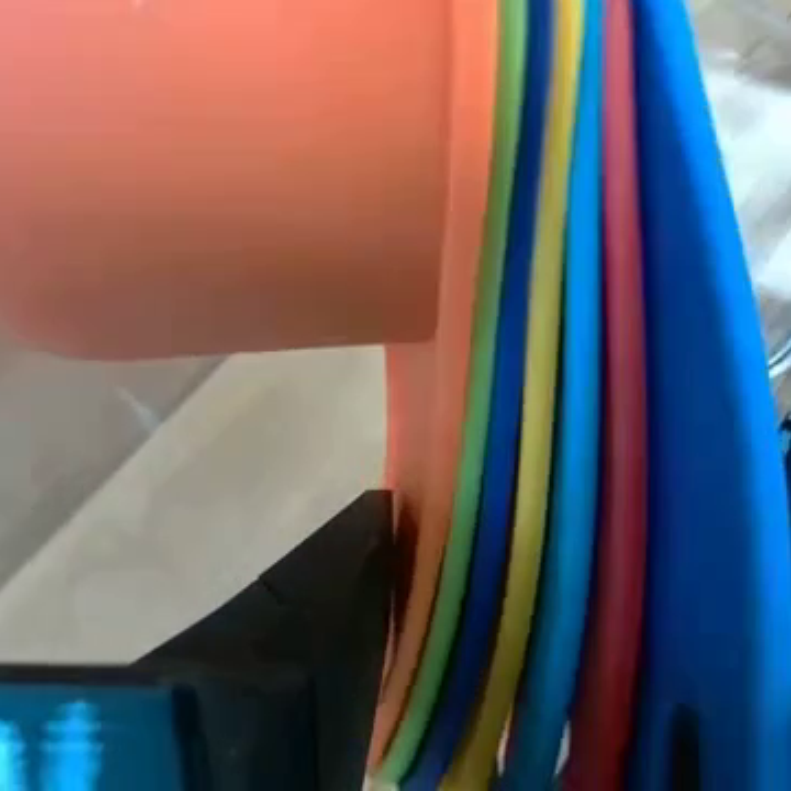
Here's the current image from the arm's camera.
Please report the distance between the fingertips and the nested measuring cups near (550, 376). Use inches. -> Approx. 2 inches
